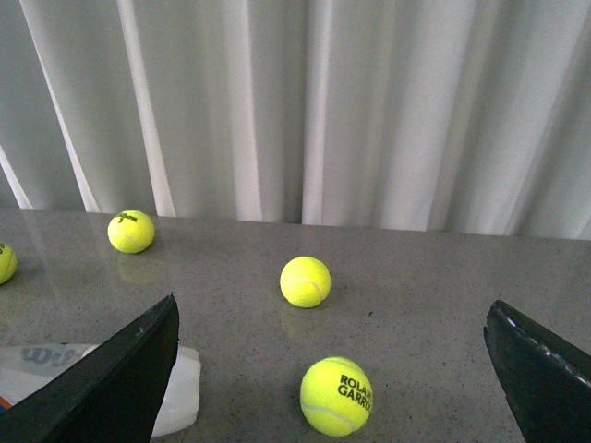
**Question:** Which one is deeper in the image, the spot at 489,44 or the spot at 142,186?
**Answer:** The spot at 142,186

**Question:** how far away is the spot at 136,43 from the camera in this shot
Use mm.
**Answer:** 539 mm

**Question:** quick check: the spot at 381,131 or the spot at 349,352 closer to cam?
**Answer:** The spot at 349,352

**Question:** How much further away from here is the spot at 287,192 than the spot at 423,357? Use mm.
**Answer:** 277 mm

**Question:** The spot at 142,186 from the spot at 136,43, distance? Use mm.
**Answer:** 275 mm

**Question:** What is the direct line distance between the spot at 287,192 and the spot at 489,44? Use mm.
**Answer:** 406 mm

